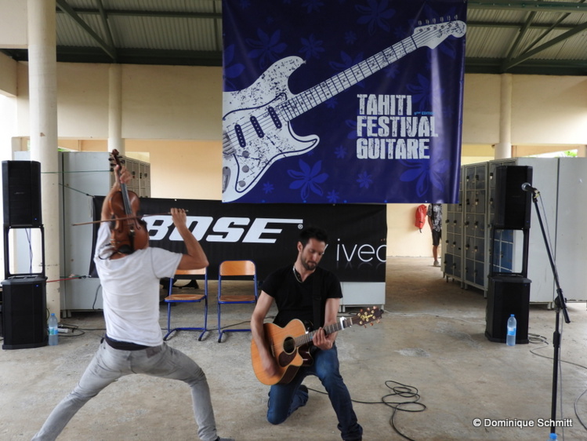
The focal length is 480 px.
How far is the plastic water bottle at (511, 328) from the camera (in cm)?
582.0
